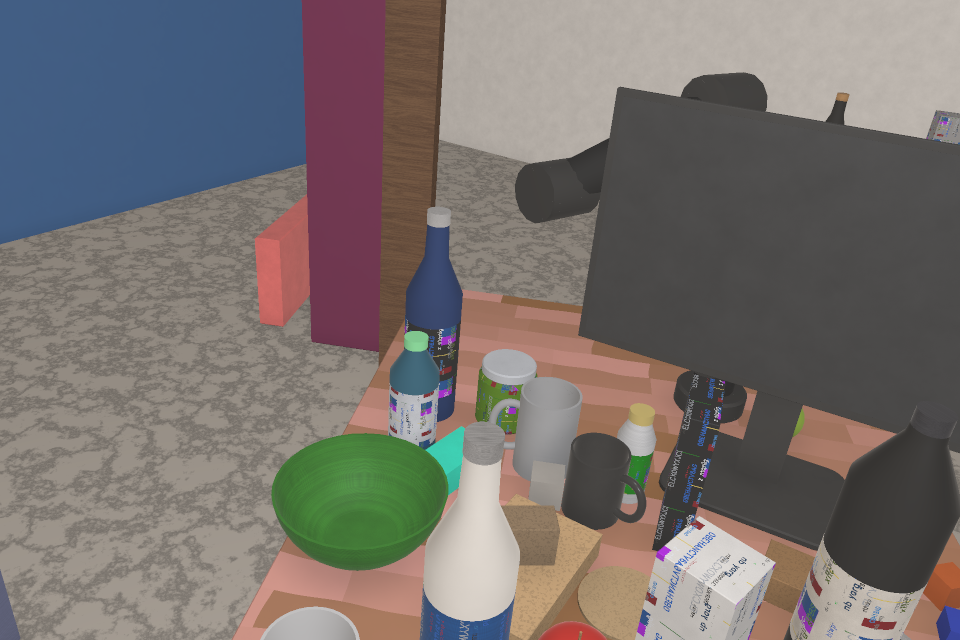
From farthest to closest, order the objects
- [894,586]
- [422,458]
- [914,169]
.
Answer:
[422,458] > [914,169] > [894,586]

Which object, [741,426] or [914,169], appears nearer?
[914,169]

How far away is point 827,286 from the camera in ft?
2.814

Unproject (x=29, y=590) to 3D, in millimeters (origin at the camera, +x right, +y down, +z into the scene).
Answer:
(-913, 548, 1541)

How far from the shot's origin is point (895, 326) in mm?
840

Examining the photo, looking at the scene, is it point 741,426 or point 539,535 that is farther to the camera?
point 741,426

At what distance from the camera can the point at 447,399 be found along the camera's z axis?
3.496 ft

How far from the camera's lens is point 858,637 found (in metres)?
0.673

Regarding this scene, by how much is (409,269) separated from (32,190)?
1.825m

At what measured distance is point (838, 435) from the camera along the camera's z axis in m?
1.123

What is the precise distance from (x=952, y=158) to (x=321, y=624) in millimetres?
751

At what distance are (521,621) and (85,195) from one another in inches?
122.53

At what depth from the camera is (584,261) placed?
10.808 ft

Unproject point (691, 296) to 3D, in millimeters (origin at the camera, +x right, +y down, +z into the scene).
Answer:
(261, -29, 938)

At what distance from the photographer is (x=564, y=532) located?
849mm

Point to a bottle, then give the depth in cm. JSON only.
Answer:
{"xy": [883, 535], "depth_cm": 62.6}

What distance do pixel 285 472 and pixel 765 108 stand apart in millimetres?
774

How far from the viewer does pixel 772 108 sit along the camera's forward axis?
3706 millimetres
